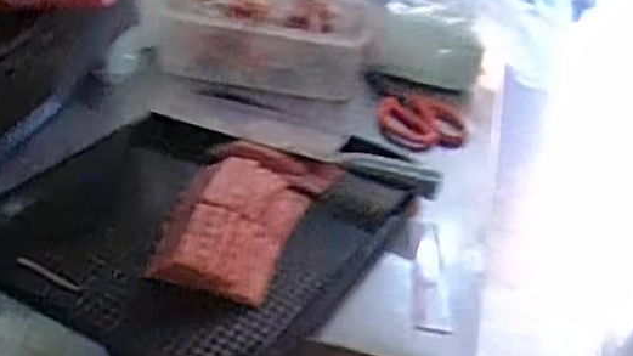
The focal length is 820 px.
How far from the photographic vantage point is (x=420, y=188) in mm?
783

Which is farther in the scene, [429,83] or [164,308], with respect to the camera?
[429,83]

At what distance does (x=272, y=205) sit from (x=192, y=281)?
13.1cm

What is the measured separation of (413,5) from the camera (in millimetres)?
979

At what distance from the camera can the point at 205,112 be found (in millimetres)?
885

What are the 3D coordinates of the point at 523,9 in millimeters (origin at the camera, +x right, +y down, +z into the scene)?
(284, -233, 1138)

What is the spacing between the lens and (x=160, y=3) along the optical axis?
936 millimetres

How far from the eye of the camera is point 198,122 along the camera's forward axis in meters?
0.870

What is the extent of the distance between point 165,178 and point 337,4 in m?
0.406

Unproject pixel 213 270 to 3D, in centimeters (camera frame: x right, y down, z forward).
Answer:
(-8.4, 7.5, 66.8)

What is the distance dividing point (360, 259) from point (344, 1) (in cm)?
44.1

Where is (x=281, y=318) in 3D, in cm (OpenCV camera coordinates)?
(-2.8, 11.2, 65.3)

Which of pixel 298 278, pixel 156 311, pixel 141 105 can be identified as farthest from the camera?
pixel 141 105

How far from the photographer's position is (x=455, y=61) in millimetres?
1033

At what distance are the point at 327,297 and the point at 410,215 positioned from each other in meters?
0.147

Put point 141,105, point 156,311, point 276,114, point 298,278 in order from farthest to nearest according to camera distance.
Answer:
point 276,114, point 141,105, point 298,278, point 156,311

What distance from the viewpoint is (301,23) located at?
100.6 centimetres

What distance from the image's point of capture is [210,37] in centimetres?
96.3

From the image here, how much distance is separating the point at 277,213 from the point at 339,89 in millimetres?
331

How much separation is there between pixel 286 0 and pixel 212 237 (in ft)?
1.350

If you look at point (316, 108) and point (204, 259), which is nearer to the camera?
point (204, 259)

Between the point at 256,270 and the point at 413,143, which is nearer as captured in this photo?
the point at 256,270

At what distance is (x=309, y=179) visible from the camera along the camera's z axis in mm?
799
